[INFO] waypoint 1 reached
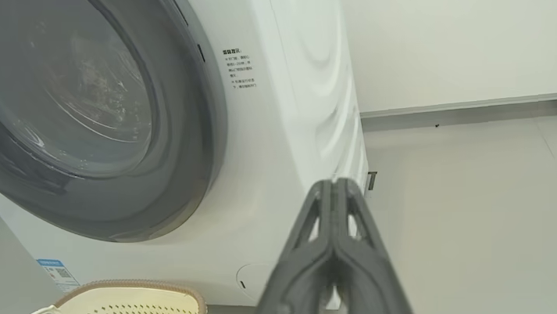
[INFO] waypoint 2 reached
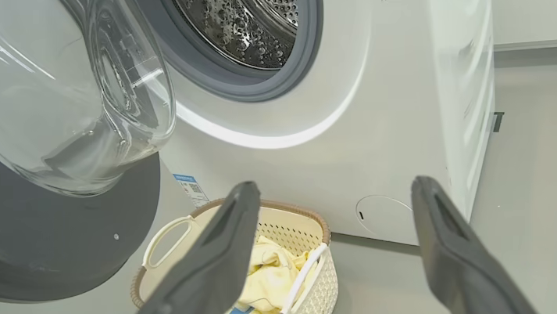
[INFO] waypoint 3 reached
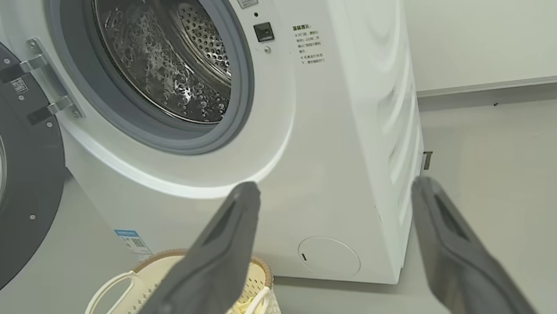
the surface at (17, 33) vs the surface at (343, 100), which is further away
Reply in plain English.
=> My answer is the surface at (17, 33).
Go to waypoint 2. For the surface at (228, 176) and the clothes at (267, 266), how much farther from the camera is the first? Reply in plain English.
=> The surface at (228, 176) is farther by 172 millimetres.
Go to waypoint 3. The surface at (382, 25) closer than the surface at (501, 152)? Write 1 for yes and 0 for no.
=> 1
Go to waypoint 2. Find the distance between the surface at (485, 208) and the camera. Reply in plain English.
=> Approximately 688 millimetres.
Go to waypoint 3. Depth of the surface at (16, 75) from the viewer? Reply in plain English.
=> Maybe 664 millimetres.
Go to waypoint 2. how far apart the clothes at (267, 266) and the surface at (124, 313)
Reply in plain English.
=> ~376 millimetres
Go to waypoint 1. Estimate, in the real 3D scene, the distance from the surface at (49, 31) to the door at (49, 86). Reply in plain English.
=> About 106 millimetres apart.
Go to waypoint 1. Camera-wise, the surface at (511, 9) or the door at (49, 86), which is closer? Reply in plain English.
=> The door at (49, 86).
